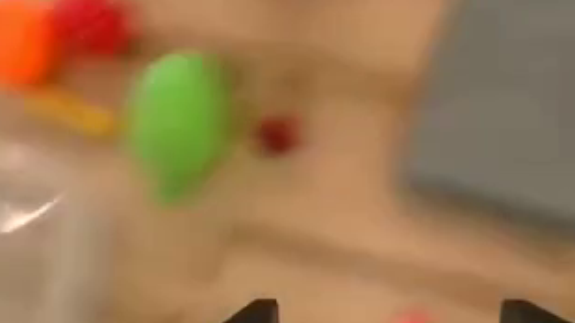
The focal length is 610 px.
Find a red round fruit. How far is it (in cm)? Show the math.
Position in the image: (88, 13)
Edge pixels: (52, 17), (128, 17)
Size in the image = 128 - 52 = 76 px
True size ≈ 4.1 cm
Depth = focal length * true size / size in the image = 610 * 4.1 / 76 = 32.9 cm
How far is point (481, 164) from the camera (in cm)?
30.8
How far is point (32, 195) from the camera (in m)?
0.374
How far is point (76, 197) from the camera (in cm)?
36.9
